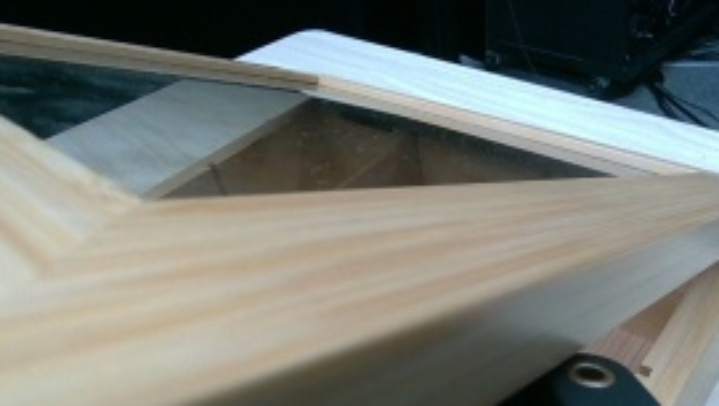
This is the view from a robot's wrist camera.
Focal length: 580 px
**What distance separates pixel (83, 11) from the camera? Use meters. Roughly is fine. Answer in JSON.**
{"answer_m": 1.1}

**Does pixel (356, 134) appear closer to the camera than pixel (439, 57) in this picture? Answer in JSON.**
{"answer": true}

**For this image, is pixel (391, 38) less than 0.7 m away from the camera? Answer in JSON.**
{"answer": false}

**What is the true 3D distance from pixel (606, 399) to pixel (391, 38)? Use meters. Roughly is fine. Answer in JSON.**
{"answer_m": 1.7}

**Which of pixel (606, 399) and pixel (409, 19) is at the greater distance from the camera? Answer in JSON.**
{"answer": "pixel (409, 19)"}

